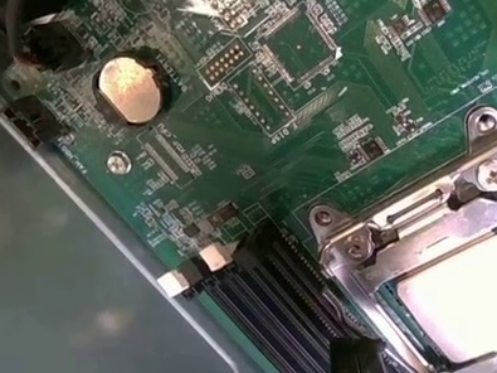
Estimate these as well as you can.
distance from the metal-framed socket at pixel (481, 177) to the coin battery at pixel (131, 90)	4.1 in
the green motherboard at pixel (293, 58) depth estimate	5.5 in
straight-line distance the cpu at pixel (487, 294) to the green motherboard at pixel (293, 58)	3.6 in
